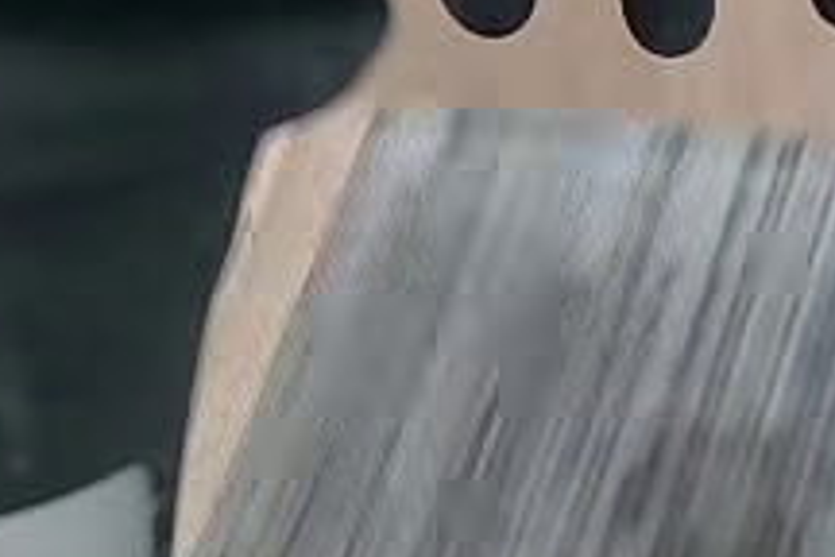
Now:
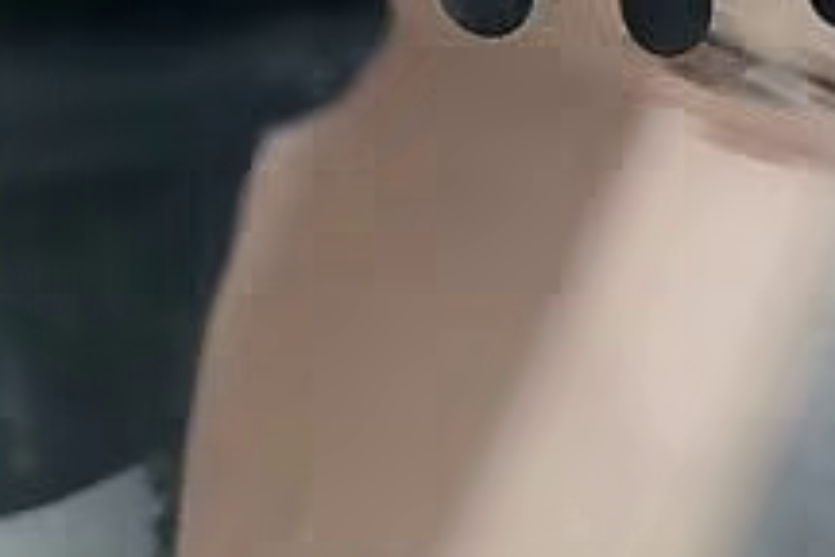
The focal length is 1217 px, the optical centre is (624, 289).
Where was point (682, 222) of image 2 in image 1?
hidden
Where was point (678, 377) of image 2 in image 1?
hidden
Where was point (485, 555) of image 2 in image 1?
out of view
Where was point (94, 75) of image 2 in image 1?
on the gripper
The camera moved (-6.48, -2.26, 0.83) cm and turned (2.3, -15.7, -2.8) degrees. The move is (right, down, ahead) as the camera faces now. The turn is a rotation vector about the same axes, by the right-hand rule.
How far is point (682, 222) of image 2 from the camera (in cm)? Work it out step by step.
In image 1: hidden, so can't triangulate
Depth ~ 65.6 cm
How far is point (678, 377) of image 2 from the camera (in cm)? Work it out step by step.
In image 1: hidden, so can't triangulate
Depth ~ 63.7 cm
